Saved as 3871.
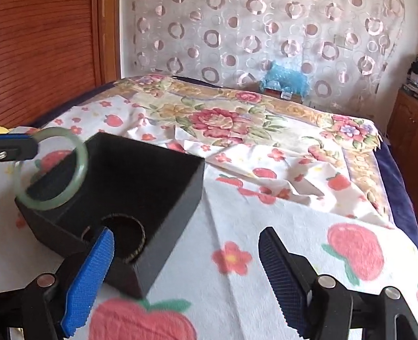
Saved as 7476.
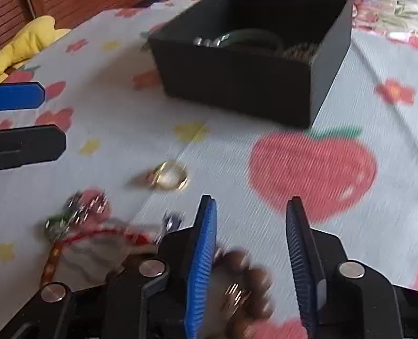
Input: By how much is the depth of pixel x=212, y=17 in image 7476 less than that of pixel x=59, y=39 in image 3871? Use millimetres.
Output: 571
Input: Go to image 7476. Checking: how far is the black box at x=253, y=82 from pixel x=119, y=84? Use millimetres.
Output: 151
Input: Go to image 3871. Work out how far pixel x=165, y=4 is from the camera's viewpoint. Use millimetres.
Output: 1718
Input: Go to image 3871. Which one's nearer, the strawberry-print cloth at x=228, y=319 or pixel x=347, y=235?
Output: strawberry-print cloth at x=228, y=319
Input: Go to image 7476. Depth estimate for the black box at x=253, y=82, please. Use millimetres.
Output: 205
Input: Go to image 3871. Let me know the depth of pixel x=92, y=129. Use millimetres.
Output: 819
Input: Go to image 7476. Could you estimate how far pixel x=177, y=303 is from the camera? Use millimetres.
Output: 74
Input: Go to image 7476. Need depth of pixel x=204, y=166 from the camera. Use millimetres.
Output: 211
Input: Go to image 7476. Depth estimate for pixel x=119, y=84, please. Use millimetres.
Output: 300
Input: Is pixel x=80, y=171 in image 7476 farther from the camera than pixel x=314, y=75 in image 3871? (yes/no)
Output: no
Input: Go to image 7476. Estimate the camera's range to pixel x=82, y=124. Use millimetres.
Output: 267
